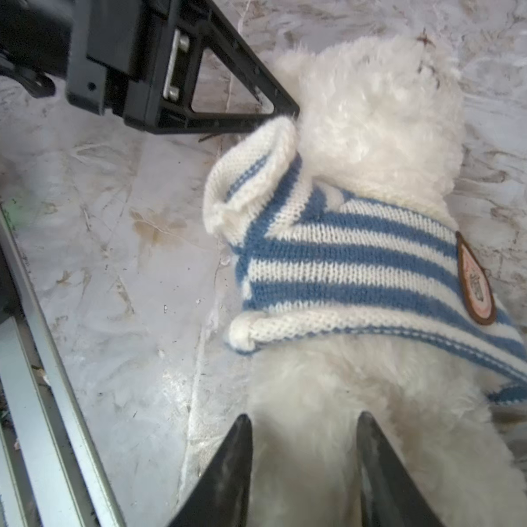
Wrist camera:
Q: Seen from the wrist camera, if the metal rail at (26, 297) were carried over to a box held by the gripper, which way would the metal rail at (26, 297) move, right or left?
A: right
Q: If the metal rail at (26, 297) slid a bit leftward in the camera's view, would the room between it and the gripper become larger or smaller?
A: larger
